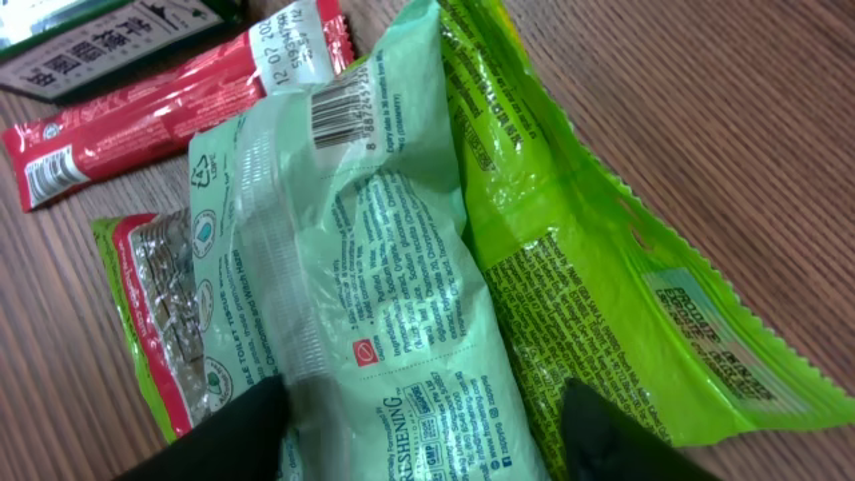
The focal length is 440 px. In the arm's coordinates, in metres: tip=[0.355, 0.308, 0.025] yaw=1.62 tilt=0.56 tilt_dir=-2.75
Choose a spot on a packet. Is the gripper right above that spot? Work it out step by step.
Packet: pixel (352, 309)
Where the gripper would land: (422, 398)
Error right in the picture ≈ -0.013 m
Error up in the picture ≈ 0.020 m
Picture right, in the arm's axes = (cos(yaw), sin(yaw)) = (cos(1.62), sin(1.62)) = (-0.049, 0.999)
Picture up, in the arm's axes = (-sin(yaw), cos(yaw)) = (-0.999, -0.049)
Move = error right × picture right + error up × picture up = -0.013 × (-0.049, 0.999) + 0.020 × (-0.999, -0.049) = (-0.019, -0.014) m
Goal = tip + move = (0.355, 0.308) + (-0.019, -0.014) = (0.336, 0.294) m
Length of the move = √((-0.019)² + (-0.014)²) = 0.024 m
Lined up (within 0.02 m)? 0.024 ≥ 0.02, so no
